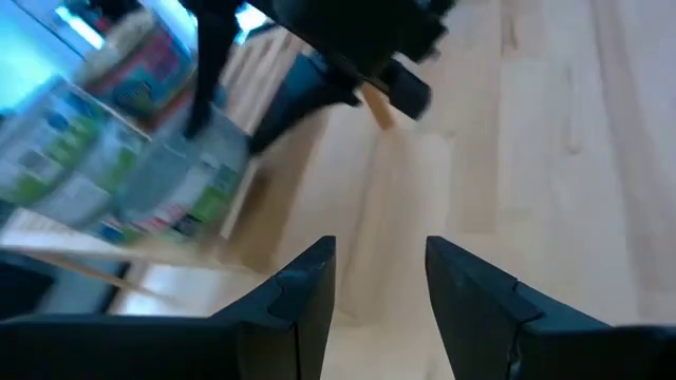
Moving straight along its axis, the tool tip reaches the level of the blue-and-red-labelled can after 16.6 cm.
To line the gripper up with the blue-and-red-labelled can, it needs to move 16.2 cm left.
